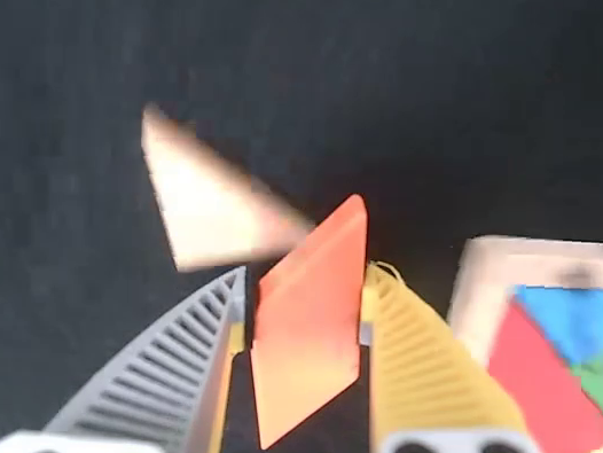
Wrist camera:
Prompt: Which is the far one, the surface at <194, 162> or the surface at <79, 323>? Reply in plain English.
Response: It would be the surface at <79, 323>.

